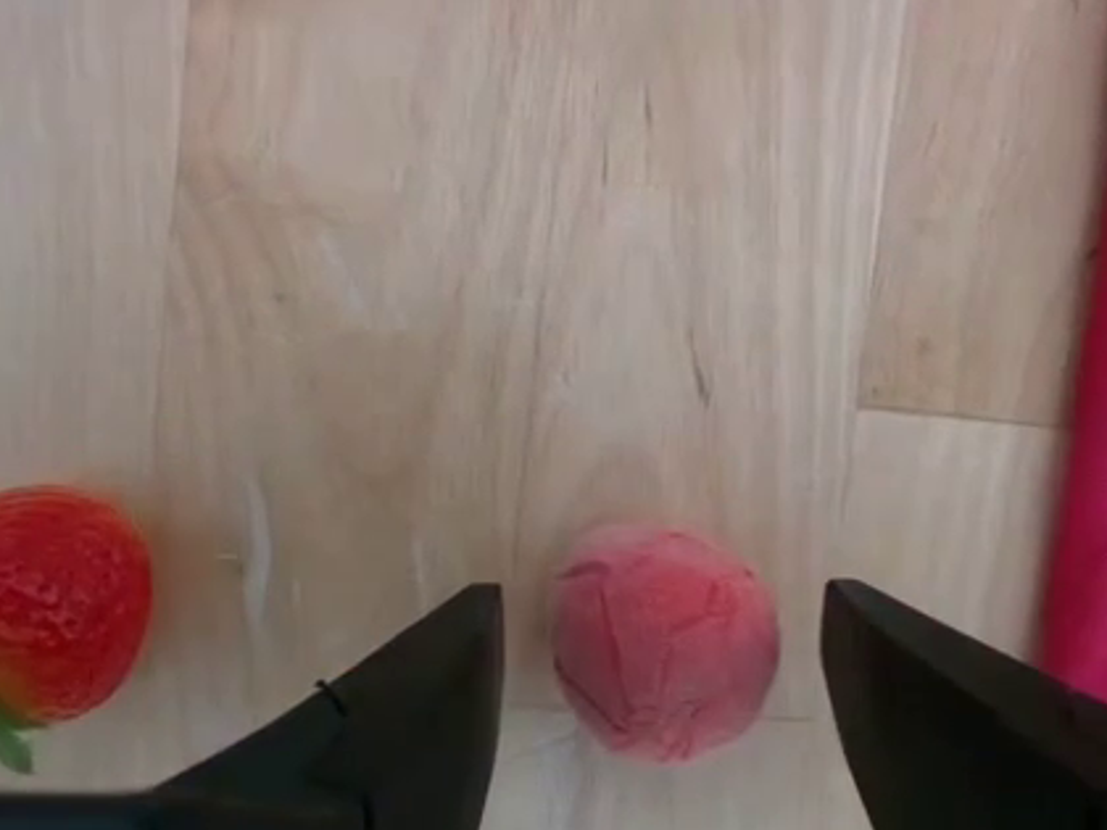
In camera coordinates, the ball located at (665, 628) has a depth of 10.5 cm.
The breadth of the ball located at (665, 628) is about 2.9 cm.
